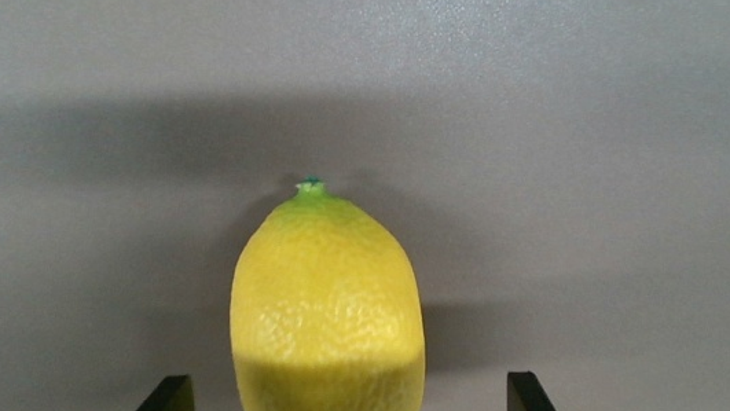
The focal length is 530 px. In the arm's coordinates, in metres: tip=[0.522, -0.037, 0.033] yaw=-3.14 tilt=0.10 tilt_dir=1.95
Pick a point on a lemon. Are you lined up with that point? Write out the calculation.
Lemon: at (327, 322)
Where the gripper would land: (352, 381)
Offset right in the picture ≈ -0.005 m
Offset up in the picture ≈ 0.027 m
Picture right, in the arm's axes = (cos(yaw), sin(yaw)) = (cos(-3.14), sin(-3.14)) = (-1.000, -0.002)
Picture up, in the arm's axes = (-sin(yaw), cos(yaw)) = (0.002, -1.000)
Move = offset right × picture right + offset up × picture up = -0.005 × (-1.000, -0.002) + 0.027 × (0.002, -1.000) = (0.005, -0.027) m
New position = tip + move = (0.522, -0.037) + (0.005, -0.027) = (0.527, -0.064) m
Length of the move = √(0.005² + (-0.027)²) = 0.027 m
Lined up (within 0.02 m)? 0.027 ≥ 0.02, so no
